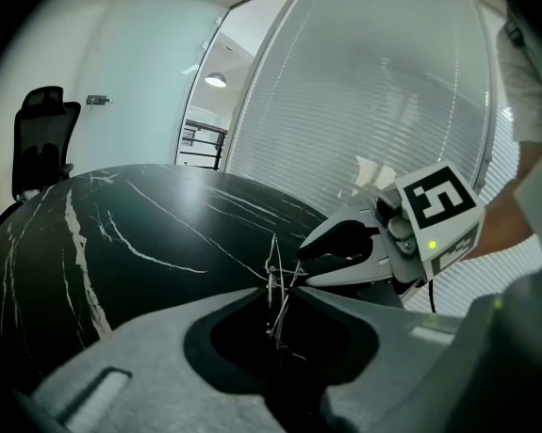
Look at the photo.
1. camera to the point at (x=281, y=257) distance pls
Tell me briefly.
221 millimeters or so.
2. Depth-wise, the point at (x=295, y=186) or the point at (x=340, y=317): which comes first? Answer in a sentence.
That would be the point at (x=340, y=317).
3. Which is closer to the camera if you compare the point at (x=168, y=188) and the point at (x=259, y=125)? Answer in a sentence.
I'd say the point at (x=168, y=188).
